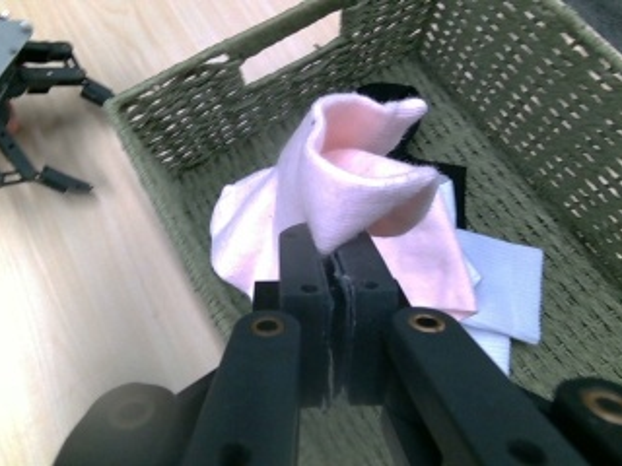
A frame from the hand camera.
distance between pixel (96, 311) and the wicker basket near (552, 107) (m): 0.36
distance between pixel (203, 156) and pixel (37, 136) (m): 0.17
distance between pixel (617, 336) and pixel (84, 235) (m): 0.41
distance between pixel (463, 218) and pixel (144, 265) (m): 0.25
